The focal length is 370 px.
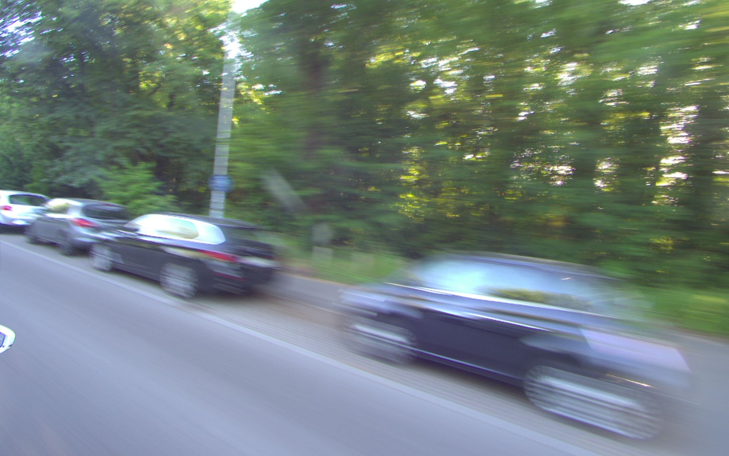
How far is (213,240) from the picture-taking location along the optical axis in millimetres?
6660

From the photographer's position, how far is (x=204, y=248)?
21.6 ft

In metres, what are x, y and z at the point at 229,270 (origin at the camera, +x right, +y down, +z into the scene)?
(-2.37, 0.53, 6.47)

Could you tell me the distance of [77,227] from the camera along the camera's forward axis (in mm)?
9584

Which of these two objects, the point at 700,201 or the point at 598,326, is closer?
the point at 598,326

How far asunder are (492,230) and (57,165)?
2157 centimetres

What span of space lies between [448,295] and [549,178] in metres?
15.7

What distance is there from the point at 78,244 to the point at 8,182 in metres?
24.9

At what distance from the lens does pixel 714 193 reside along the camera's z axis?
15.5 metres

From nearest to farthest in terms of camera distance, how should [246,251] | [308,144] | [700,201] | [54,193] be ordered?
[246,251]
[308,144]
[700,201]
[54,193]

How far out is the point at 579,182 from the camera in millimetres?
13547

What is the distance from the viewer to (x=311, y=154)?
11.8m

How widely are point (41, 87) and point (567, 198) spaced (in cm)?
2331

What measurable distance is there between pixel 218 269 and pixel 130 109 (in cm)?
1835

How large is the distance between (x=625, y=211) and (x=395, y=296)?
13.3 m

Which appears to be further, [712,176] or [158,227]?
[712,176]

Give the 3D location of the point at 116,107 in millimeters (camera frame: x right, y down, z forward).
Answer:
(-13757, -6914, 20665)

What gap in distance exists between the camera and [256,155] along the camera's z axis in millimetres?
11650

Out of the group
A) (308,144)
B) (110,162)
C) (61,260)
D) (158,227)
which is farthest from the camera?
(110,162)

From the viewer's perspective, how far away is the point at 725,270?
16.8 m

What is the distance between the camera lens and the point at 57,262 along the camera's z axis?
9.19 meters

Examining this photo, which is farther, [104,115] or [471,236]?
[104,115]

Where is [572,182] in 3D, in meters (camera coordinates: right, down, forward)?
(7.50, -1.92, 13.60)
